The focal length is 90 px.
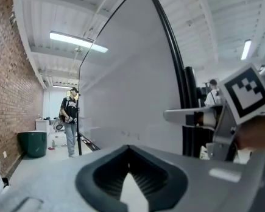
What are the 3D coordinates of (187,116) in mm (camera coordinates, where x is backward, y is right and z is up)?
(-137, 87, -17)

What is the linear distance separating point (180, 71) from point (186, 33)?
7.667ft

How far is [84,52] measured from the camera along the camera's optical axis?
6.610ft

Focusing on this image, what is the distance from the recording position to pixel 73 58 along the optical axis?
77.31 inches

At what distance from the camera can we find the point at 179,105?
179mm

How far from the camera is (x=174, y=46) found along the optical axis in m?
0.18

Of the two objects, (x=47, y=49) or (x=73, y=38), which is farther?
(x=47, y=49)

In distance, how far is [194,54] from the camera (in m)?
2.35

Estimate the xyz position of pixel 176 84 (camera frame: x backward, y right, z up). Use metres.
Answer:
(-0.183, 0.094, 0.043)

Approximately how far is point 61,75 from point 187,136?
12.741ft

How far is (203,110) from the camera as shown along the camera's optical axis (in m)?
0.12

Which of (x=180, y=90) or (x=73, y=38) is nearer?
(x=180, y=90)

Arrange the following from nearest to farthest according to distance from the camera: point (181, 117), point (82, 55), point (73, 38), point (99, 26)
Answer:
point (181, 117)
point (73, 38)
point (99, 26)
point (82, 55)

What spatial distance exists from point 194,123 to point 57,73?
3.91m

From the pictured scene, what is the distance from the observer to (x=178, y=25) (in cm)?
135.8

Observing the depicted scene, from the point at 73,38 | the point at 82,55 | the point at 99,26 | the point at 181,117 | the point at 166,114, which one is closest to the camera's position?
the point at 181,117

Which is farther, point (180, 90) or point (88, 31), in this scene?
point (88, 31)

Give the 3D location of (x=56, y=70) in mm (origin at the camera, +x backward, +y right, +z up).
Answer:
(-2554, -2726, 1280)

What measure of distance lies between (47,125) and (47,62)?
7.064ft

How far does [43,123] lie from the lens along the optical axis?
7.232 ft

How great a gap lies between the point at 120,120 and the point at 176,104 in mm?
195

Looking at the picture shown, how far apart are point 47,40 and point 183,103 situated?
8.749ft

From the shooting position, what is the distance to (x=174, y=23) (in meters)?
1.33
